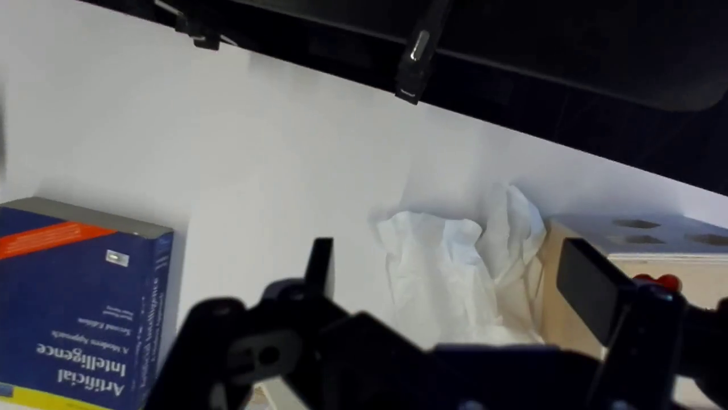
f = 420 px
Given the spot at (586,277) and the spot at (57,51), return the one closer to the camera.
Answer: spot at (586,277)
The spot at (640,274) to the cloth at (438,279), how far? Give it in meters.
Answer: 0.183
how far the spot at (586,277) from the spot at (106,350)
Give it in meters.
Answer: 0.493
